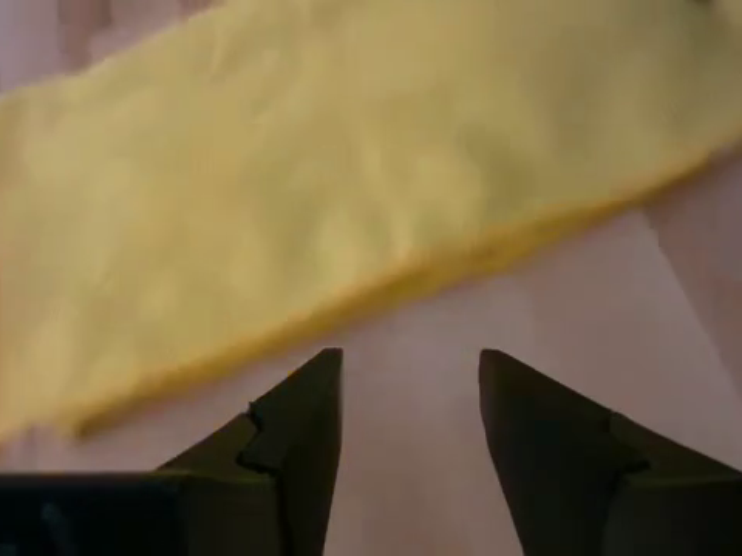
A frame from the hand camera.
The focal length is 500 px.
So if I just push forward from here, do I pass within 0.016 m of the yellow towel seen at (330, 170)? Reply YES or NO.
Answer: NO
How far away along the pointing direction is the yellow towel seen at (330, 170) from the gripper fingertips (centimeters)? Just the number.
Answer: 9.0
